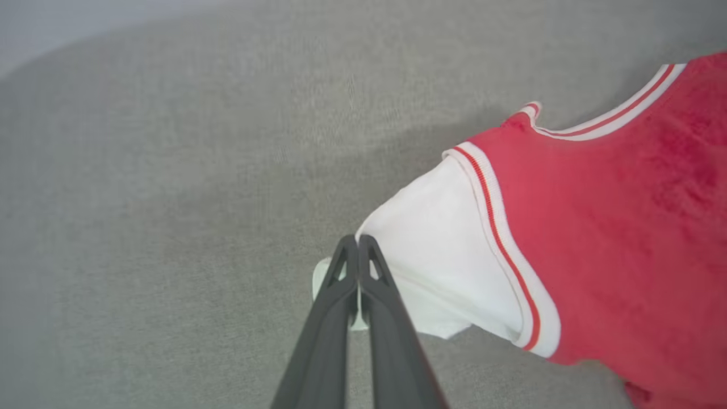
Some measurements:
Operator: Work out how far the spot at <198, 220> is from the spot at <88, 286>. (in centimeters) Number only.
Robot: 10.6
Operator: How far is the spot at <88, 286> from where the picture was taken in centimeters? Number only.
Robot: 20.8
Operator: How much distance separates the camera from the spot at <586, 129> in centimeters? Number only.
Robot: 21.9
